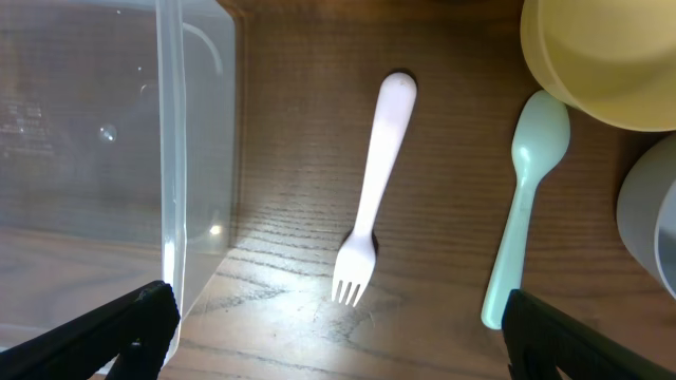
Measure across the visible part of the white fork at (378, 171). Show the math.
Physical span ≈ 15.6 cm
Opposite edges: (345, 300), (404, 73)
Apparent span = √((404 - 345)² + (300 - 73)²) = 235 px
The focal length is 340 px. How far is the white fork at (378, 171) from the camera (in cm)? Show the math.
Depth = focal length · physical span / apparent span = 340 · 15.6 / 235 = 22.6 cm
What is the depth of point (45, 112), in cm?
22.6
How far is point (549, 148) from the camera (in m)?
0.203
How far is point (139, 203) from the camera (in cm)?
23.6
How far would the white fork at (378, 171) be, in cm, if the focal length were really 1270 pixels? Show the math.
Depth = focal length · physical span / apparent span = 1270 · 15.6 / 235 = 84.3 cm
